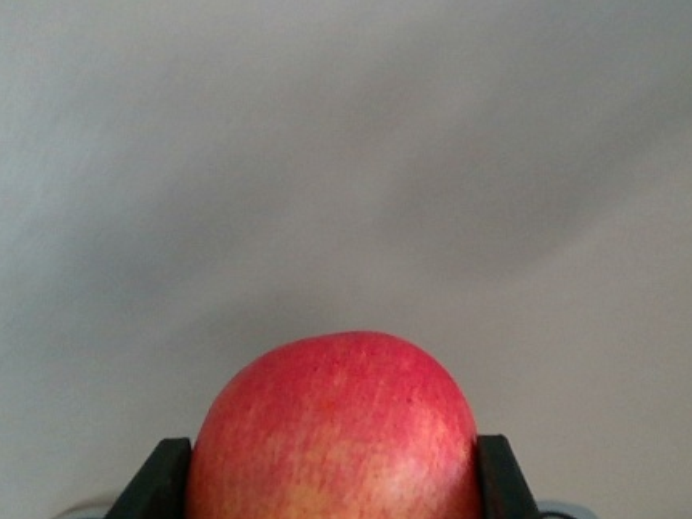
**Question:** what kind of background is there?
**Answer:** it's a plain, smooth greyish surface with soft shadows on it.

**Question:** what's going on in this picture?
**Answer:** a red and yellow apple is held between two black gripper fingers in front of a plain grey background.

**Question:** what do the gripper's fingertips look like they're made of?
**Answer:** they look like black plastic or rubber.

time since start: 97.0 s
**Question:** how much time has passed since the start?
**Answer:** 97.0 seconds

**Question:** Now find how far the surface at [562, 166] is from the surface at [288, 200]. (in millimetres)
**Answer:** About 117 mm apart.

